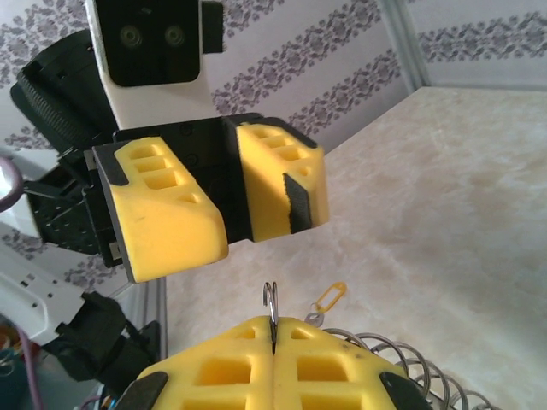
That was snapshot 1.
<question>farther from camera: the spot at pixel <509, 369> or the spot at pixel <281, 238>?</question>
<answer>The spot at pixel <281, 238>.</answer>
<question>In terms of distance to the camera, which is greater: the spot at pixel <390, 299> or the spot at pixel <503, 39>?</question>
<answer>The spot at pixel <503, 39>.</answer>
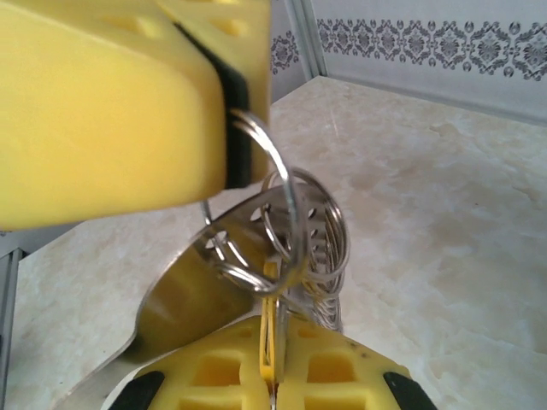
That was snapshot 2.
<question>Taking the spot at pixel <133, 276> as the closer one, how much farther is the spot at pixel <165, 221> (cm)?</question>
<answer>Approximately 7.3 centimetres.</answer>
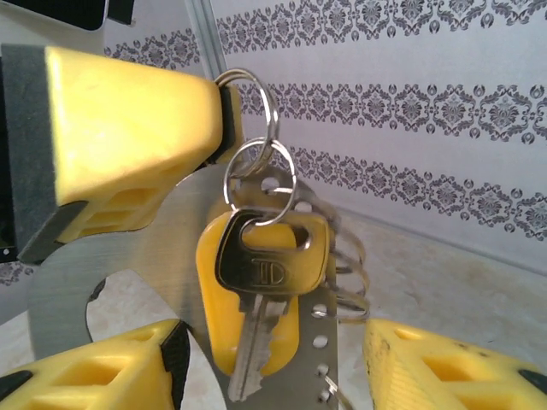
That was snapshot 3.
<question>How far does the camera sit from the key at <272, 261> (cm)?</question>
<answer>Approximately 7.9 centimetres.</answer>
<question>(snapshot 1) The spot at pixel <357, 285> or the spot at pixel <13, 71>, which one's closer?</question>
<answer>The spot at pixel <357, 285>.</answer>
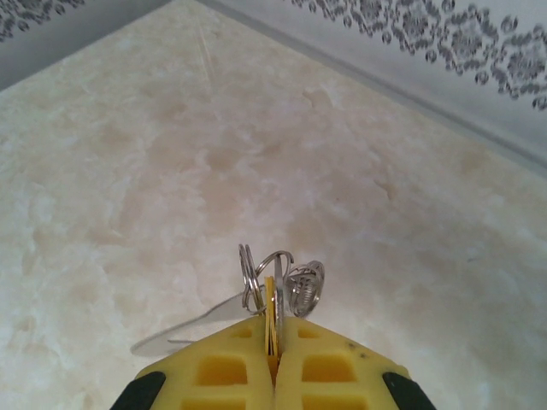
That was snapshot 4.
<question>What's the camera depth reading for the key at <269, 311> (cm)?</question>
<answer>Approximately 7.8 centimetres.</answer>
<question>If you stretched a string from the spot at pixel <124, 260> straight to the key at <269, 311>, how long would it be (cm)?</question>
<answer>Approximately 28.0 centimetres.</answer>
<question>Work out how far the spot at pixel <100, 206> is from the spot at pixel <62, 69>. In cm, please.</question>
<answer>Approximately 28.7 centimetres.</answer>
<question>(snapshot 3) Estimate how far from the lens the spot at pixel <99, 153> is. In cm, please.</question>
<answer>Approximately 6.9 centimetres.</answer>
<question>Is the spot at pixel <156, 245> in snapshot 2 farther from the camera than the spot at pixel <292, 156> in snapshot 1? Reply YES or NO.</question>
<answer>YES.</answer>
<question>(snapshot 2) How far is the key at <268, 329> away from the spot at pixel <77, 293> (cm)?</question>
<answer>Approximately 50.5 centimetres.</answer>
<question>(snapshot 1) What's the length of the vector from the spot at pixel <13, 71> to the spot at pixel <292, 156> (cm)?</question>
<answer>Approximately 66.5 centimetres.</answer>
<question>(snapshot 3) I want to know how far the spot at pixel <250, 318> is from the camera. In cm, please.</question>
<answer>Approximately 8.1 centimetres.</answer>
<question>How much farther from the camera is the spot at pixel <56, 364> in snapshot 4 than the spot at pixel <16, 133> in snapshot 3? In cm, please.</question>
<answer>18.9 centimetres.</answer>
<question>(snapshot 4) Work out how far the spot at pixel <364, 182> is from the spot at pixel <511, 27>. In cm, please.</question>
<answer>Approximately 19.1 centimetres.</answer>
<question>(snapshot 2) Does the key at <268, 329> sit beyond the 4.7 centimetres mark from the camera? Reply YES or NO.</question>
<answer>YES.</answer>
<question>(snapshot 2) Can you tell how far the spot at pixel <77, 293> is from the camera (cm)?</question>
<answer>Approximately 47.9 centimetres.</answer>
